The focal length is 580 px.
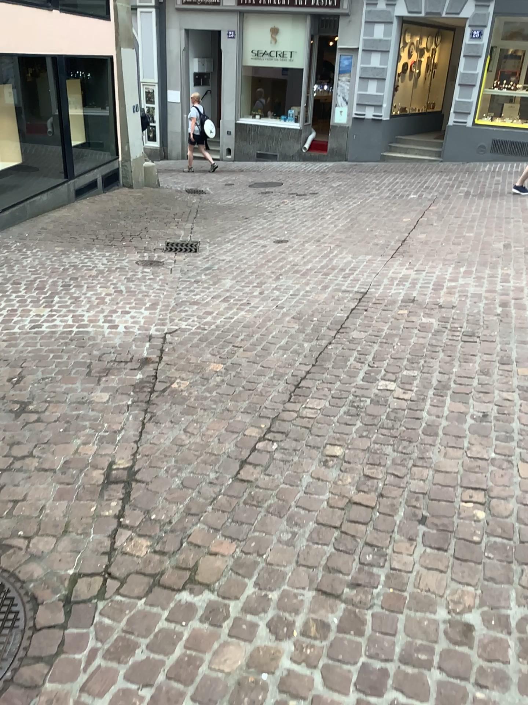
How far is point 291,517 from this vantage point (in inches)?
90.0

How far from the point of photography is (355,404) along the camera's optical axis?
3111 millimetres

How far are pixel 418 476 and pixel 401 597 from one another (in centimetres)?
68

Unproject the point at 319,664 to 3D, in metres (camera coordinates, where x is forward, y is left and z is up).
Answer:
(1.68, -0.16, -0.92)

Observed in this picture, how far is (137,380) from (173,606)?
1774 mm

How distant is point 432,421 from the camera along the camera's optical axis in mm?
2898

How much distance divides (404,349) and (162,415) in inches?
63.8

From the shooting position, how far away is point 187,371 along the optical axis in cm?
360

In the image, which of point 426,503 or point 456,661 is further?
point 426,503

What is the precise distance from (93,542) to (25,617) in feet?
1.23

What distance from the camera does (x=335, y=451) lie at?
8.84 feet

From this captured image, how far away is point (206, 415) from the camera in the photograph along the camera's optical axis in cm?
308

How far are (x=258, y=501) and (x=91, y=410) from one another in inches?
47.7

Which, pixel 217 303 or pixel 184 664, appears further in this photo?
pixel 217 303

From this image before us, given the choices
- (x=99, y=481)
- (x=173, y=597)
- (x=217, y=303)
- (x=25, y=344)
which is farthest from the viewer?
(x=217, y=303)

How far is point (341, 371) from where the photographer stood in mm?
3502

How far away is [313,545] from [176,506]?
1.97ft

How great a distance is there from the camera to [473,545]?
2100 millimetres

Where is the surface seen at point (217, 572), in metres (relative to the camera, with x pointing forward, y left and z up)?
(2.04, 0.16, -0.79)

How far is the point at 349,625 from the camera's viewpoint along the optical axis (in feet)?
5.88

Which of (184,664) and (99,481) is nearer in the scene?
(184,664)

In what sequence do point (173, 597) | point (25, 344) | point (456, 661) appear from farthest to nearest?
point (25, 344) → point (173, 597) → point (456, 661)

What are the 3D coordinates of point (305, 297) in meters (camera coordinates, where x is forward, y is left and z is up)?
(4.78, -0.35, 0.39)
